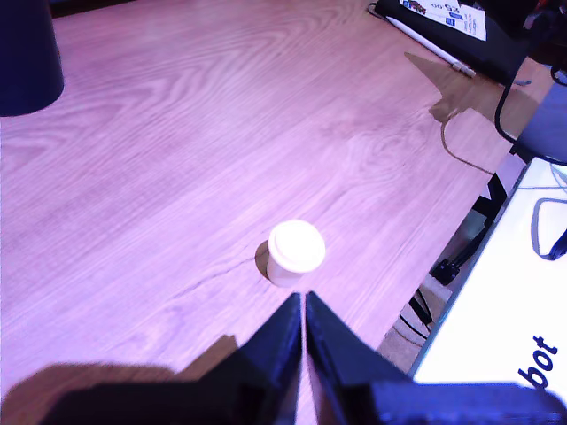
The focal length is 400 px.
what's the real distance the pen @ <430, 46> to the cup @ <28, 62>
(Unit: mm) Approximately 470 mm.
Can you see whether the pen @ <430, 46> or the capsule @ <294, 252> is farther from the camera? The pen.
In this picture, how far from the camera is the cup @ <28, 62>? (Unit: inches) Approximately 11.0 in.
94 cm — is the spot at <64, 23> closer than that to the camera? Yes.
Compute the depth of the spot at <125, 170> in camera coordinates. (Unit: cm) Approximately 30.0 cm.
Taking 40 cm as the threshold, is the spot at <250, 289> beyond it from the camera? No.
